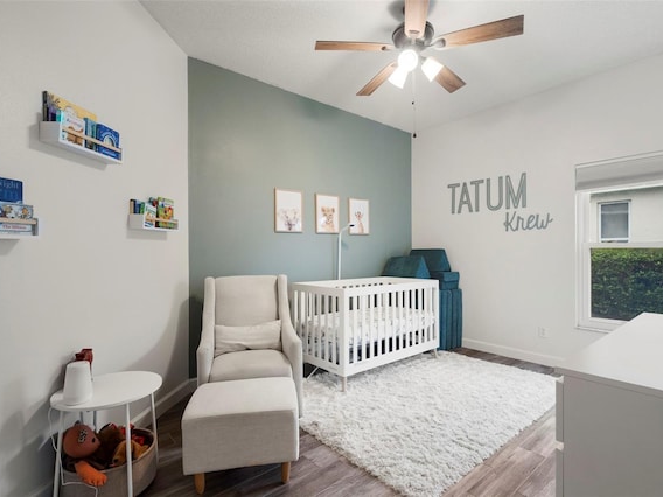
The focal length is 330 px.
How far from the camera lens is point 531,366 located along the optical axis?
316 centimetres

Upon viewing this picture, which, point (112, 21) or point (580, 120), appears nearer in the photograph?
point (112, 21)

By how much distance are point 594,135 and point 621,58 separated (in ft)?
1.95

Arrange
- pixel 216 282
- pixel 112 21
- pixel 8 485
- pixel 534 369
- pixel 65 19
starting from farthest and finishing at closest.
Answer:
1. pixel 534 369
2. pixel 216 282
3. pixel 112 21
4. pixel 65 19
5. pixel 8 485

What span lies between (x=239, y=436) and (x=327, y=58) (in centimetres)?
268

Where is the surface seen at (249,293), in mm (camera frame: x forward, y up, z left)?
(2615, -351, 642)

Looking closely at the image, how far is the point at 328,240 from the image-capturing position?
361 cm

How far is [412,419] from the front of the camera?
7.15 ft

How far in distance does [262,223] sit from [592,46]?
117 inches

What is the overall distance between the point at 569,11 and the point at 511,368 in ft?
9.26

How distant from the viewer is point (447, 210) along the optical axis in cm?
405

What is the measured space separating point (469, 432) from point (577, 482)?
1209 mm

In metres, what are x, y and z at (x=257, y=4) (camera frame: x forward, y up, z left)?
(2.07, 1.51, 0.46)

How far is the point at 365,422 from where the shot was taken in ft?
7.06

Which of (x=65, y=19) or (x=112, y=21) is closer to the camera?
(x=65, y=19)

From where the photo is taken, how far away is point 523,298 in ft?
11.2

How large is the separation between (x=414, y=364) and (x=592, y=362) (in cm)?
238

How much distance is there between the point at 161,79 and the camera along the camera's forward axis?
2367 mm

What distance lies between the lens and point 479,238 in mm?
3752

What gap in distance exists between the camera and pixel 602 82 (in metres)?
2.85

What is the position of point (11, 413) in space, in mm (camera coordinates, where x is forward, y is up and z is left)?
(1338, -651, 1263)

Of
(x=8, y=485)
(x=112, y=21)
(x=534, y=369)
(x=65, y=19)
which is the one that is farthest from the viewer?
(x=534, y=369)

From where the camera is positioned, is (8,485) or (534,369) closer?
(8,485)
